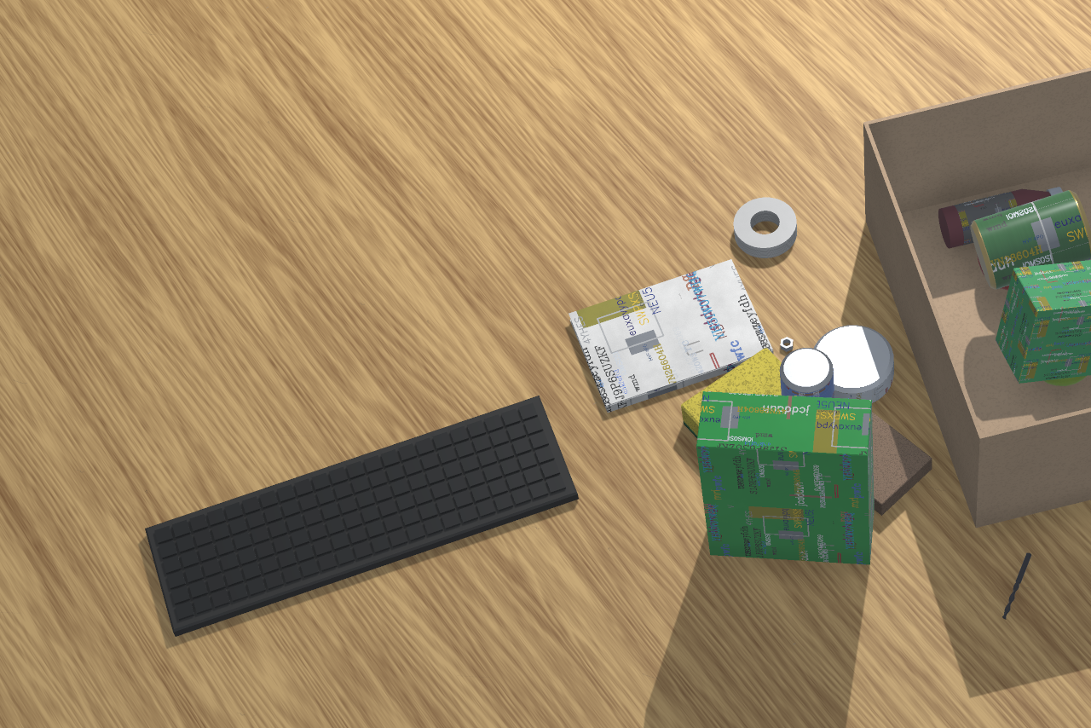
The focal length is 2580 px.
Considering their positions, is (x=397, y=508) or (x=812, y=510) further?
(x=397, y=508)

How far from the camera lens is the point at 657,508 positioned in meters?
2.64

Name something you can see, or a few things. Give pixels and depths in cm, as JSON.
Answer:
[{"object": "keyboard", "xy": [359, 515], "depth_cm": 265.9}]

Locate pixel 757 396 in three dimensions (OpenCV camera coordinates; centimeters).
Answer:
(20.1, 3.1, 245.3)

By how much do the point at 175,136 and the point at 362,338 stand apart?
0.38 m

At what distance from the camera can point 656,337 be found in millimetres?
2743

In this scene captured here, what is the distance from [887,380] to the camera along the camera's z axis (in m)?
2.67

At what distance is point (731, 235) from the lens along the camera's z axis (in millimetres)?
2821

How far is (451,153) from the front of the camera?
2930mm

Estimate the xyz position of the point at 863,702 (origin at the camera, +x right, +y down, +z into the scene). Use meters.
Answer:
(0.308, 0.327, 2.496)

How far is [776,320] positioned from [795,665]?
0.41 metres

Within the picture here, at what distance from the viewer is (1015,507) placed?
2.57 m

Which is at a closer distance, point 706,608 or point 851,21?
point 706,608

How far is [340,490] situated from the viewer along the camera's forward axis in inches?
105.43

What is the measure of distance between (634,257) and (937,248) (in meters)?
0.33

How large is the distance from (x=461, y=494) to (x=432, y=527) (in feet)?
0.16

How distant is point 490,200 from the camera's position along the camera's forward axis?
2886mm

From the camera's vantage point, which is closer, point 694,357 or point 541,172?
point 694,357
